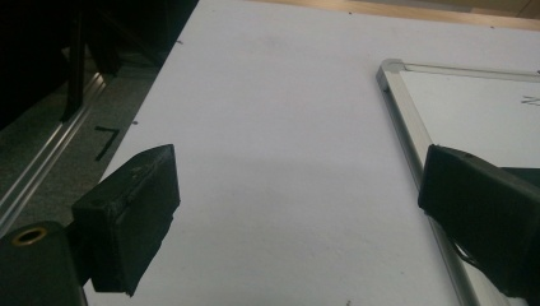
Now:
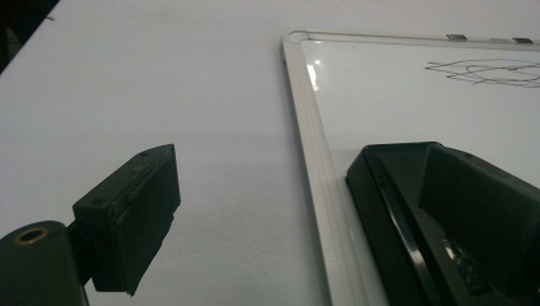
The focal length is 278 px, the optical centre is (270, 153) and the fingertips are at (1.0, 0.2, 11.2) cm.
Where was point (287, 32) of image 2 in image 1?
[386, 62]
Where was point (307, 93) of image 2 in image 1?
[415, 119]
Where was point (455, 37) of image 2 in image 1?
out of view
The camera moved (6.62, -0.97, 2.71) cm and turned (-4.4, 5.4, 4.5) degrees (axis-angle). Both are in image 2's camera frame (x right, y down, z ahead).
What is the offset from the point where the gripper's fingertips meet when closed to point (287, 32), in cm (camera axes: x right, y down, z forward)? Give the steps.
In image 1: (386, 62)
Lens distortion: small
Without the rotation = (386, 62) rotated by (4.4, -5.4, -4.5) degrees = (351, 33)
Shift in x = 351 − 287 = 64 px
Pixels from centre = 351 − 270 = 81 px
Depth = (focal length × move right − pixels from centre × move ahead) ÷ shift = (278 × 6.62 − 81 × 2.71) ÷ 64 = (1840.36 − 219.51) ÷ 64 = 1620.85 ÷ 64 = 25.3 cm
Right of the camera = (x − centre x) × depth ÷ focal length = (287 − 270) × 25.3 ÷ 278 = 1.5 cm
Down from the camera = (y − centre y) × depth ÷ focal length = (32 − 153) × 25.3 ÷ 278 = -11.0 cm
From the fingertips = (right, down, depth) − fingertips = (1.5, -11.0, 25.3) − (1.0, 0.2, 11.2) = (0.5, -11.2, 14.1) cm
Between the fingers? no
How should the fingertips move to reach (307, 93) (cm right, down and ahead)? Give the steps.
In image 1: (415, 119)
Lens distortion: small
Without the rotation = (415, 119) rotated by (4.4, -5.4, -4.5) degrees = (381, 89)
Shift in x = 381 − 307 = 74 px
Pixels from centre = 381 − 270 = 111 px
Depth = (focal length × move right − pixels from centre × move ahead) ÷ shift = (278 × 6.62 − 111 × 2.71) ÷ 74 = (1840.36 − 300.81) ÷ 74 = 1539.55 ÷ 74 = 20.8 cm
Right of the camera = (x − centre x) × depth ÷ focal length = (307 − 270) × 20.8 ÷ 278 = 2.8 cm
Down from the camera = (y − centre y) × depth ÷ focal length = (93 − 153) × 20.8 ÷ 278 = -4.5 cm
From the fingertips = (right, down, depth) − fingertips = (2.8, -4.5, 20.8) − (1.0, 0.2, 11.2) = (1.8, -4.7, 9.6) cm
Between the fingers? no
